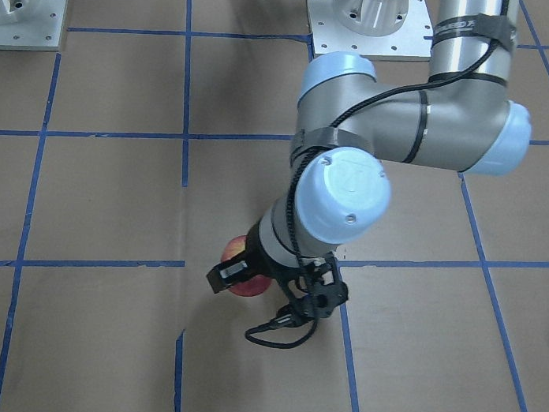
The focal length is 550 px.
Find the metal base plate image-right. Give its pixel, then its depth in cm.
(413, 39), 109.4 cm
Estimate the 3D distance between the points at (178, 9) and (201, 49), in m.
0.11
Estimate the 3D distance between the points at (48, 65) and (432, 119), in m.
0.76
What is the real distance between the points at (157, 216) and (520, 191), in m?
0.62
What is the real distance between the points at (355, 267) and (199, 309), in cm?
25.5
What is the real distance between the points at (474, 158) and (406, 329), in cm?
38.3
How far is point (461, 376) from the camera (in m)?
0.79
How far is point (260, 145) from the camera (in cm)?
97.6
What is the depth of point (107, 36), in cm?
108.2
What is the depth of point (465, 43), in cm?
52.6
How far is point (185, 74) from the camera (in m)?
1.04
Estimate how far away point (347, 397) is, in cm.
76.7
